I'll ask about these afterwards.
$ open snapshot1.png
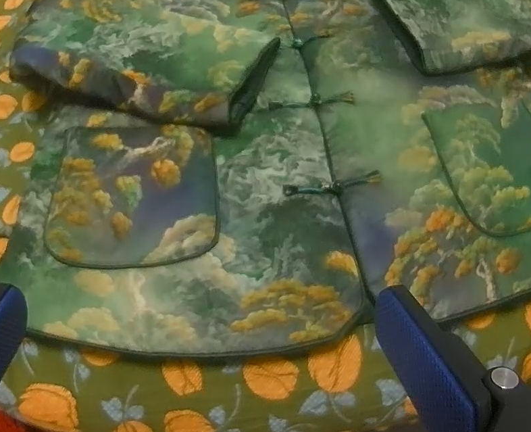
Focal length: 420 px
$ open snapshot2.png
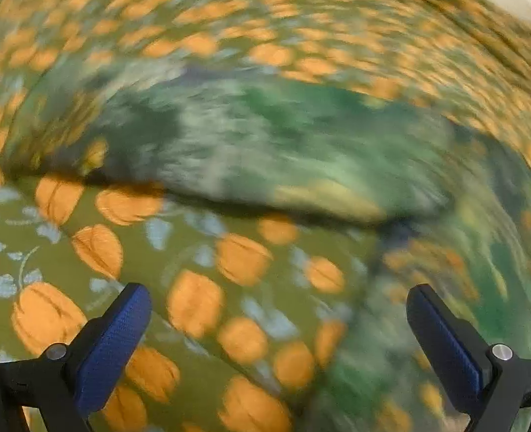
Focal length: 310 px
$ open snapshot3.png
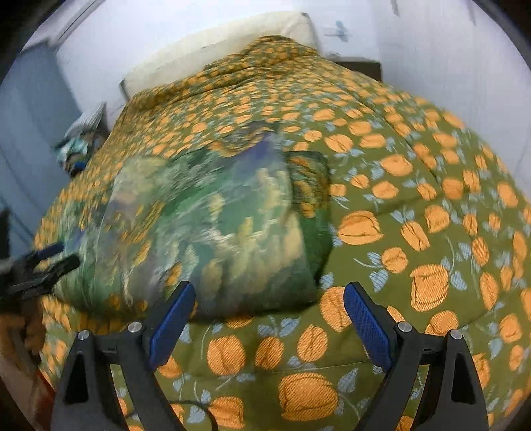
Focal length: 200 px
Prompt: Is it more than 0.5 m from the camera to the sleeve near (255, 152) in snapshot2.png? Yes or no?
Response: No

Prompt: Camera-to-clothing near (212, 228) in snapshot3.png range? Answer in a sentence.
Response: The range from the camera to the clothing near (212, 228) in snapshot3.png is 0.182 m.

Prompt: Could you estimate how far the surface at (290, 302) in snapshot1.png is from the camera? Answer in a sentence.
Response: The camera is separated from the surface at (290, 302) in snapshot1.png by 0.286 m.

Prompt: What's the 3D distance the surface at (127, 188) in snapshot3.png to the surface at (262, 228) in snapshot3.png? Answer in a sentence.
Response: The surface at (262, 228) in snapshot3.png lies at a distance from the surface at (127, 188) in snapshot3.png of about 0.219 m.

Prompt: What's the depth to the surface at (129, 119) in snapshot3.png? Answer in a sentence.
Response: The depth of the surface at (129, 119) in snapshot3.png is 1.203 m.

